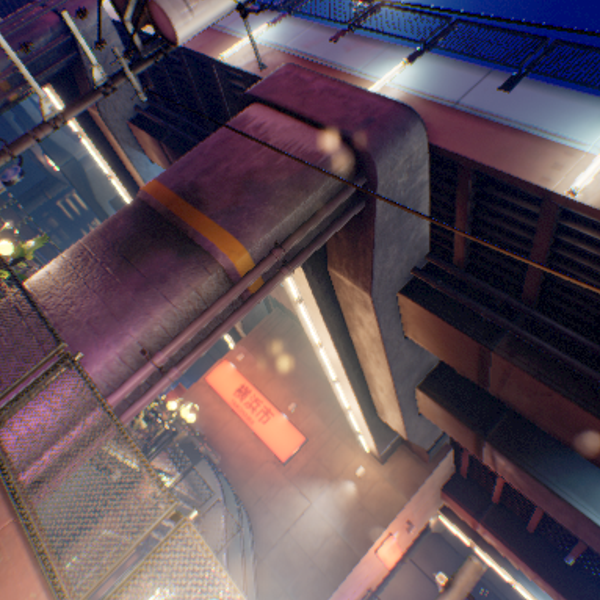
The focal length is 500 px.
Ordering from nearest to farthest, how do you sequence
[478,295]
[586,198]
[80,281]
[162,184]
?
[586,198]
[80,281]
[162,184]
[478,295]

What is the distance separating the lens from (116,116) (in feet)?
63.7

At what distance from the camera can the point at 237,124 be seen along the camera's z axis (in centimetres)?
1045

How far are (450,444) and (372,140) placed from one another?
19078 millimetres

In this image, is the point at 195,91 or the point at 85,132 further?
the point at 85,132

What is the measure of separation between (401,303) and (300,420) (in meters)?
14.2

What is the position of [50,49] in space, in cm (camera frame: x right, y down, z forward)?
(-864, -875, 1693)

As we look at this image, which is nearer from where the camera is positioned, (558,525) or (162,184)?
(162,184)

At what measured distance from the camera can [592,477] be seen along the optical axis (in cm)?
1377

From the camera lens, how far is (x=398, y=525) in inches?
903

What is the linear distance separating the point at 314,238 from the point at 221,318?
2.28 metres

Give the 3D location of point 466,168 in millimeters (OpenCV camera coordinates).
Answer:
(3200, -2562, 9471)

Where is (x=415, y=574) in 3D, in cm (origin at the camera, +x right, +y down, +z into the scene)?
(944, 2207, 4223)

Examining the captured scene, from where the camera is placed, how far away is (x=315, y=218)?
902cm

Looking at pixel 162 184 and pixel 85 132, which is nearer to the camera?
pixel 162 184

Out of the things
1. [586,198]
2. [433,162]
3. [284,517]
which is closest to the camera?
[586,198]

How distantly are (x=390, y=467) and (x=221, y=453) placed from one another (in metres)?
8.24

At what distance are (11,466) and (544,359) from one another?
9420mm

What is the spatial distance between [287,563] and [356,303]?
1455cm

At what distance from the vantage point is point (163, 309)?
8.23 metres

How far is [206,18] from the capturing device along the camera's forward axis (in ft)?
23.7

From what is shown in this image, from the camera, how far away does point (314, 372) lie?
2638cm

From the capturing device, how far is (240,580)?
19.5 m
